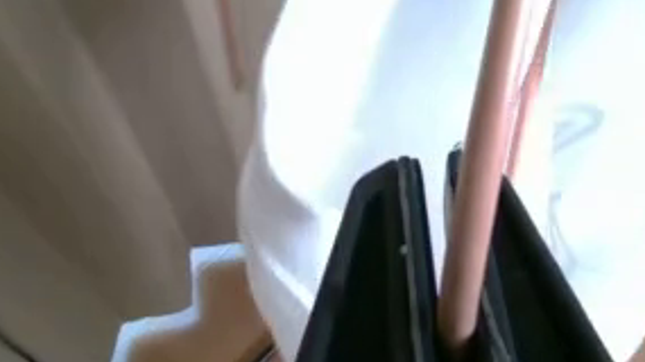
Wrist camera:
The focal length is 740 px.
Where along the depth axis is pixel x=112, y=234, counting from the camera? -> 104.3 centimetres.
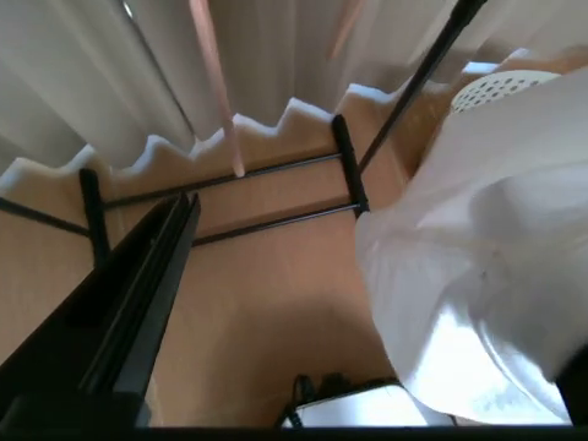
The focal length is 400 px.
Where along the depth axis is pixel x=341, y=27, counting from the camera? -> 88.5 centimetres.
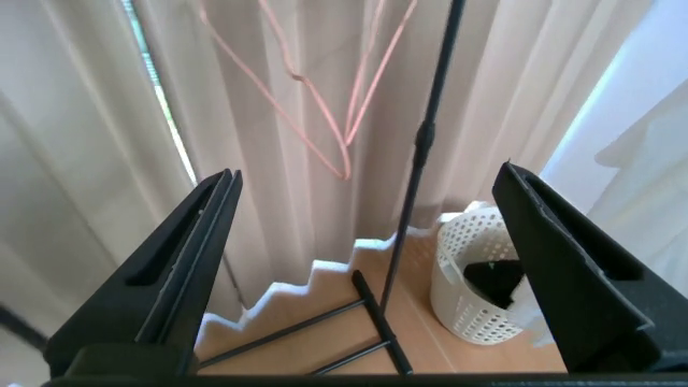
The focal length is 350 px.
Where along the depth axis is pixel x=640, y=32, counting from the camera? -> 114.0 centimetres.
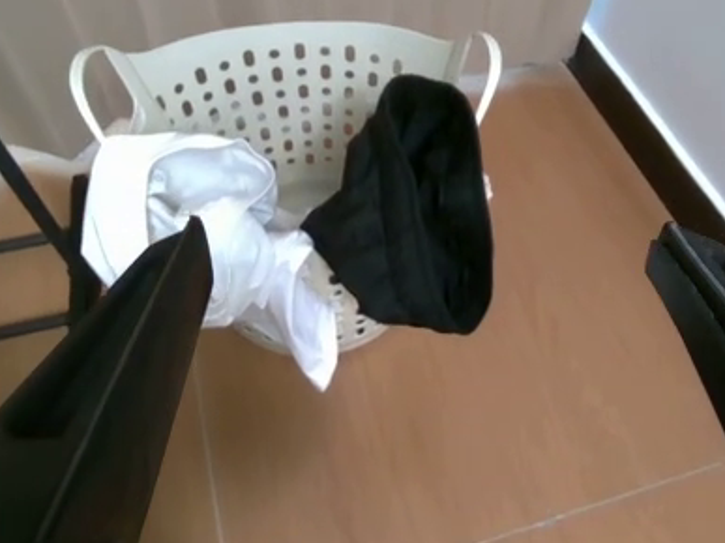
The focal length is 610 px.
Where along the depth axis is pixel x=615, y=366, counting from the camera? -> 90.2 centimetres.
